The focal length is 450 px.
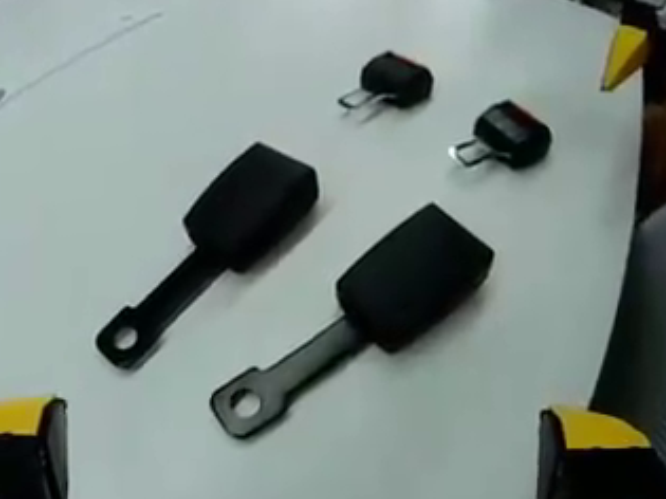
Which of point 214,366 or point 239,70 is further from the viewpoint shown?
point 239,70

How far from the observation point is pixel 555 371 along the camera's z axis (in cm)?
21.5

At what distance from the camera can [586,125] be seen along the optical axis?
34.8 centimetres

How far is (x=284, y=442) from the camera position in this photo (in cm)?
19.5

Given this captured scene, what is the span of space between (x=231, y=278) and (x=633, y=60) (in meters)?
0.30

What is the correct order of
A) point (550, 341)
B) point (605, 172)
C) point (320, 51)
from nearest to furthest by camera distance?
point (550, 341) < point (605, 172) < point (320, 51)

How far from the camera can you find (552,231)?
0.27 meters

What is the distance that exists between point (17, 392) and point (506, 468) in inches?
9.99

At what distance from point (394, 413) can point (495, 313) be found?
8.1 cm

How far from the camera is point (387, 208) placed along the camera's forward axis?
0.28 metres

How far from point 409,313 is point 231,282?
100 mm

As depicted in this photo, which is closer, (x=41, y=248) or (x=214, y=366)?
(x=214, y=366)

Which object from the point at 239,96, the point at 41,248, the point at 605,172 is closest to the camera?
the point at 41,248

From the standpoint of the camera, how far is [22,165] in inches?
11.87

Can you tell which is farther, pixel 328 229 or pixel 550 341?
pixel 328 229

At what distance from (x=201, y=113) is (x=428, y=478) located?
307 millimetres

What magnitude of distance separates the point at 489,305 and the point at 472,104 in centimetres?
19.6

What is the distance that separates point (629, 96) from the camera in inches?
15.33

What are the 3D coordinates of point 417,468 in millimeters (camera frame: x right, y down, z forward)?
(40, 102, 188)

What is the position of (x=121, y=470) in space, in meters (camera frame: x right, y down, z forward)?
(-0.097, 0.109, 0.179)

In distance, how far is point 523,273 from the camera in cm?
25.3

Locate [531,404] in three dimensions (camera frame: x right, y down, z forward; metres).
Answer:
(0.101, 0.081, 0.205)

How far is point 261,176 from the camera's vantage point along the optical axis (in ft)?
0.84
